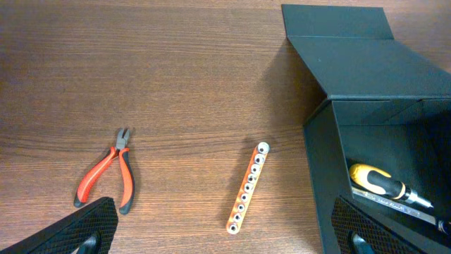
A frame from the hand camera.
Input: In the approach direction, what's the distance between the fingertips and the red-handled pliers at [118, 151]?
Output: 183 mm more.
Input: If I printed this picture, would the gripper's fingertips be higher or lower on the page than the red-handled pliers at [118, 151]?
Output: The gripper's fingertips are lower in the picture.
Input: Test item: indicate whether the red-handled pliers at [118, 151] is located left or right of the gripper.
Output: My answer: left.
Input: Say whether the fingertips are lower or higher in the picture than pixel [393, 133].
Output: The fingertips are lower in the picture.
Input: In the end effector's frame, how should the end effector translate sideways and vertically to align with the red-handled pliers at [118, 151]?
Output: Move 141 mm left and 87 mm down.
